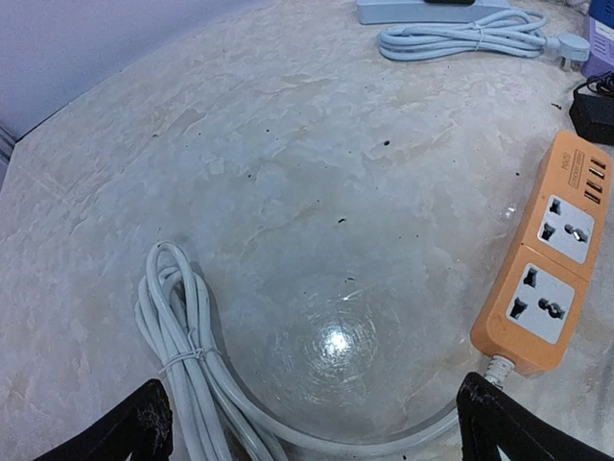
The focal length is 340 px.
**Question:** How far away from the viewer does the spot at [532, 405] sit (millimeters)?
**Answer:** Somewhere near 145 millimeters.

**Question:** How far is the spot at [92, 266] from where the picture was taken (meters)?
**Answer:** Looks like 0.250 meters.

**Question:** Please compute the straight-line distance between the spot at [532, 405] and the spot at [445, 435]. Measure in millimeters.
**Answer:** Roughly 54 millimeters in a straight line.

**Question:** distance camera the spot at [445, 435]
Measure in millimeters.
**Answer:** Close to 152 millimeters.

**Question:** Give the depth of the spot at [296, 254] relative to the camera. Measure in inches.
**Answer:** I'd estimate 8.6 inches.

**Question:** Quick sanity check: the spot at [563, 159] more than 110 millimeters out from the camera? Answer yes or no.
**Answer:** Yes

